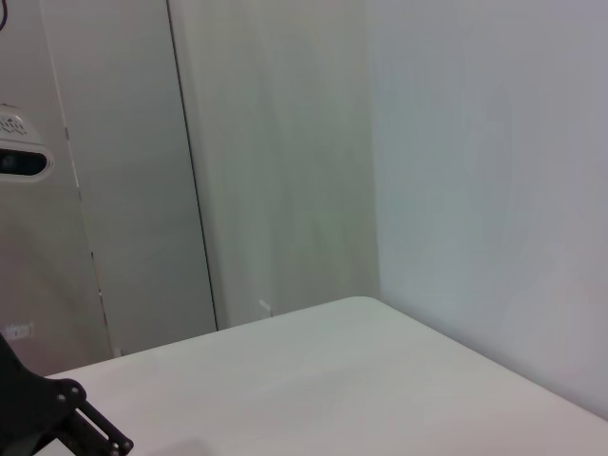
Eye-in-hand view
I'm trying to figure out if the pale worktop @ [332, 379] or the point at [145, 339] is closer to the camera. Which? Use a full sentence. In the depth comparison of the pale worktop @ [332, 379] and the point at [145, 339], the closer one is the pale worktop @ [332, 379].
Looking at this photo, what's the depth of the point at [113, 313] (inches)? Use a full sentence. The camera sees the point at [113, 313] at a depth of 78.1 inches.
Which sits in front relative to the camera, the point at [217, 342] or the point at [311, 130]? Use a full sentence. Of the point at [217, 342] and the point at [311, 130], nearest the camera position is the point at [217, 342].
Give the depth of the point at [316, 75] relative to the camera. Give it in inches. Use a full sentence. The z-distance from the camera to the point at [316, 75] is 42.1 inches.
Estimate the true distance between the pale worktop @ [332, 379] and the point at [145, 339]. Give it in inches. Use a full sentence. In the real scene, the pale worktop @ [332, 379] and the point at [145, 339] are separated by 62.0 inches, point to point.
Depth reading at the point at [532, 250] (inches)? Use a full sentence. The camera's distance to the point at [532, 250] comes out to 21.1 inches.
